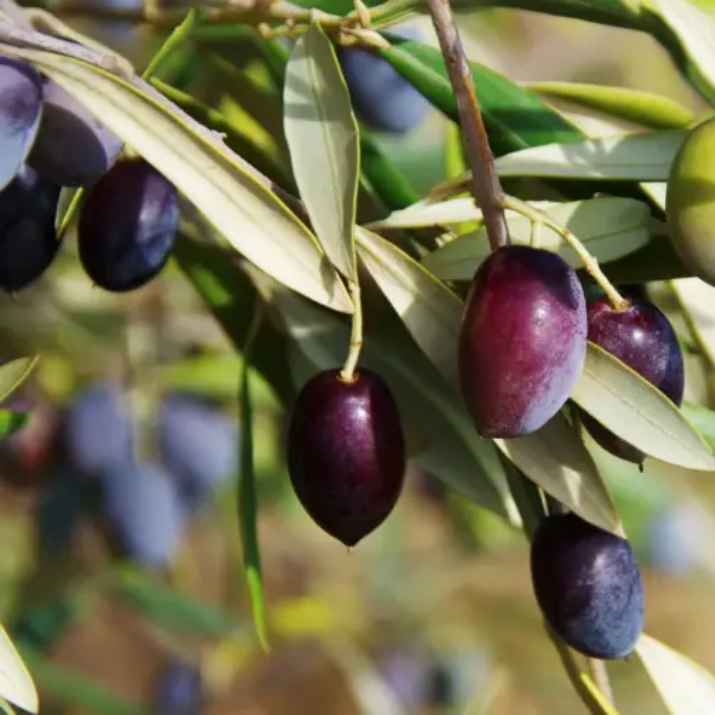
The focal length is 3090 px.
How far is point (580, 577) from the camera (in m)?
0.425
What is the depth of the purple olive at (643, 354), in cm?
40.4
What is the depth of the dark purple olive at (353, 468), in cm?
40.8
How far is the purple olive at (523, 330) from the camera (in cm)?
38.6
